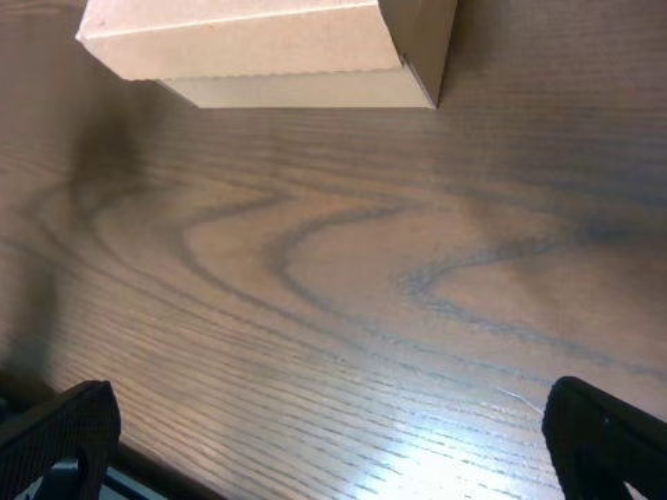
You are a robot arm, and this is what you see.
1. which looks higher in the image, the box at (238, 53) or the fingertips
the box at (238, 53)
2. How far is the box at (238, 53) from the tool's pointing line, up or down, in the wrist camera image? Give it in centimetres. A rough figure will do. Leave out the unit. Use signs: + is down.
-7
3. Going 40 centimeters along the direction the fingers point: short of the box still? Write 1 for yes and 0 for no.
0
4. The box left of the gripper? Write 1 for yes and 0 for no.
1
